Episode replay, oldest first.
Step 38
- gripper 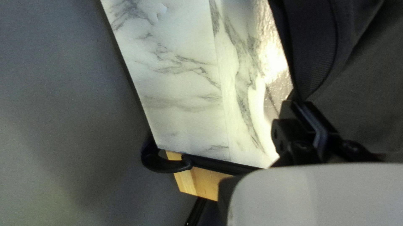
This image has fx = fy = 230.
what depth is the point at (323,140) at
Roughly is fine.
12 cm, roughly.
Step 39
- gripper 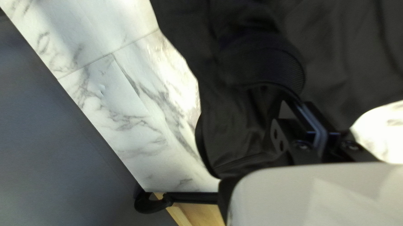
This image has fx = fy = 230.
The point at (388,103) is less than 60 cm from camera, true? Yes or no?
yes
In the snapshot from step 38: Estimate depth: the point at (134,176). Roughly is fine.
Roughly 47 cm from the viewpoint.
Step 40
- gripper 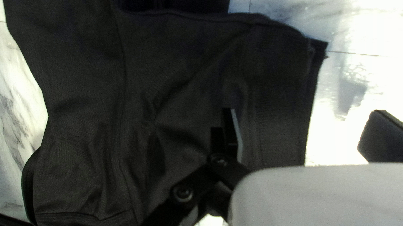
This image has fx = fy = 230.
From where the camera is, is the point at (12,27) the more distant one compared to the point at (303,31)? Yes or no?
yes
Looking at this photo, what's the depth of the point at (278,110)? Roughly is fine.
Somewhere near 17 cm.
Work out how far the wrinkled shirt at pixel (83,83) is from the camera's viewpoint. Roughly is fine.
That's 20 cm.
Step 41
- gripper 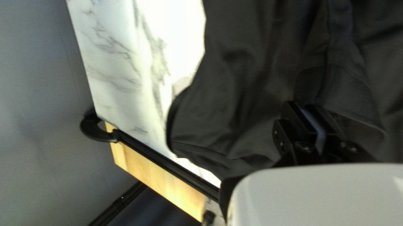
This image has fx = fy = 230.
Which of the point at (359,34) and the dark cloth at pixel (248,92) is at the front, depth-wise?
Pretty sure it's the point at (359,34).
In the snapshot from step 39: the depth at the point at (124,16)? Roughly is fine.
The depth is 29 cm.
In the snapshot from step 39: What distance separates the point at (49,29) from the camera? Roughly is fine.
It's about 35 cm away.
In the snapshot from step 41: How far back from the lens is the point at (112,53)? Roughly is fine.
That's 37 cm.
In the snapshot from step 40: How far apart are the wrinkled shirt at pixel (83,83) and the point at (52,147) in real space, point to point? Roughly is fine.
Around 9 cm, point to point.
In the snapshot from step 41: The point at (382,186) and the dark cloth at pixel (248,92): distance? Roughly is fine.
roughly 18 cm
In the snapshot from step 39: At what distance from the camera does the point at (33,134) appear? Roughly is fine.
I'd say 39 cm.
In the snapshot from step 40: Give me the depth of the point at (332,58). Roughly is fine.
The point at (332,58) sits about 15 cm away.
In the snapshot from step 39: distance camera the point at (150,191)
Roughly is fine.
I'd estimate 53 cm.
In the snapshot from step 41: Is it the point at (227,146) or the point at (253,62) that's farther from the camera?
That's the point at (227,146).
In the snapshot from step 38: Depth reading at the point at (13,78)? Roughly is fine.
It's roughly 25 cm from the lens.
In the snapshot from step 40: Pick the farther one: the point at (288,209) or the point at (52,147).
The point at (52,147) is the more distant one.
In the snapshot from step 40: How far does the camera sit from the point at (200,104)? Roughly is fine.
18 cm or so.
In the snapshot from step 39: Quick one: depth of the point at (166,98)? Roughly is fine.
I'd say 35 cm.
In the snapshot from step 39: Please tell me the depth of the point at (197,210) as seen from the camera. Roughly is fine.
52 cm or so.
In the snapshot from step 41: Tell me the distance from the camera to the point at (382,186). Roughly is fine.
It's about 7 cm away.
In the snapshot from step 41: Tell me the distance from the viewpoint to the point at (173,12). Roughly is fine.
27 cm.
